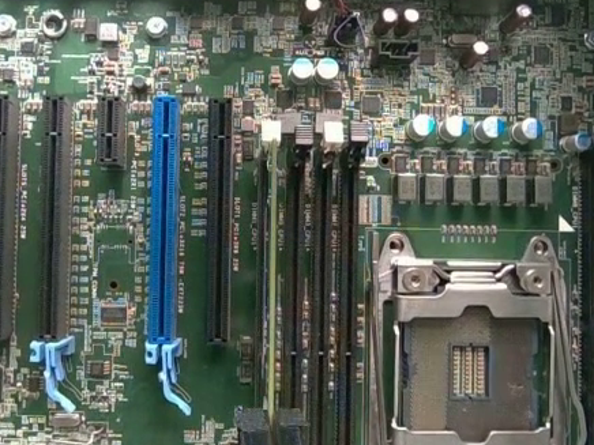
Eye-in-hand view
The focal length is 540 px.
the spot at pixel (338, 98) z-depth	20.9 cm
the spot at pixel (202, 429) z-depth	19.9 cm
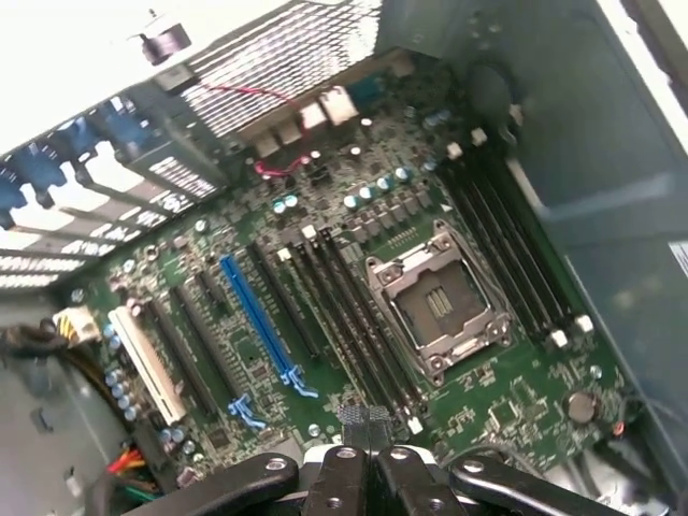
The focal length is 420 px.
the spot at pixel (574, 318) z-depth	29.1 cm
the spot at pixel (670, 80) z-depth	15.7 cm
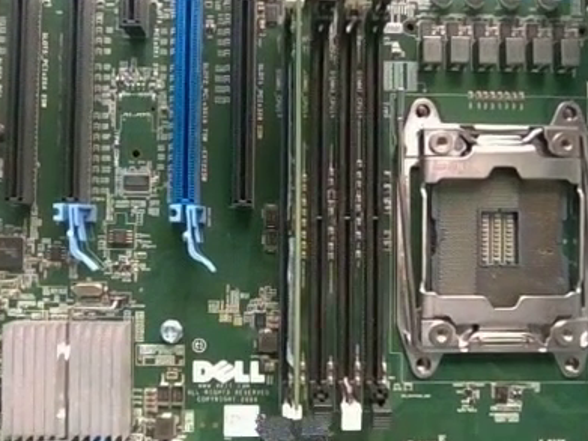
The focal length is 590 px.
the spot at pixel (157, 54) z-depth	21.9 cm
the spot at pixel (60, 363) z-depth	20.6 cm
